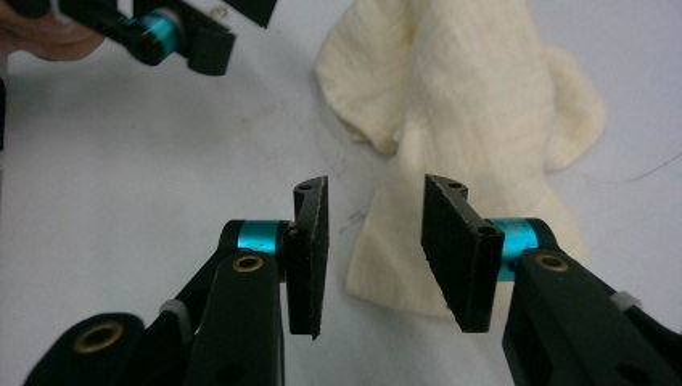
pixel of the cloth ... (451, 145)
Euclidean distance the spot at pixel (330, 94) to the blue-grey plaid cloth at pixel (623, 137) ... Blue-grey plaid cloth not visible.
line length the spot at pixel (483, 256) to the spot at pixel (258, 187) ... 13.3cm.
